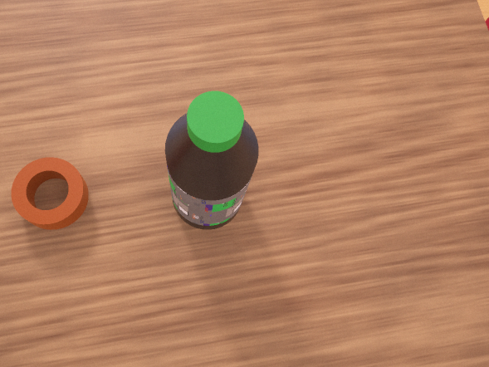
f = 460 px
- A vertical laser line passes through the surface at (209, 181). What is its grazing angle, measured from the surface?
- 29°
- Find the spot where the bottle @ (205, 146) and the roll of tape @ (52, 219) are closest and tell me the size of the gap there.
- 7 cm
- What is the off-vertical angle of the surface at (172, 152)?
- 29°
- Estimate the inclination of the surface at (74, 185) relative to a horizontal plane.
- 0°
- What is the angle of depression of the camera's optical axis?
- 71°
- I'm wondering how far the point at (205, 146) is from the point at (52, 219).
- 16 cm
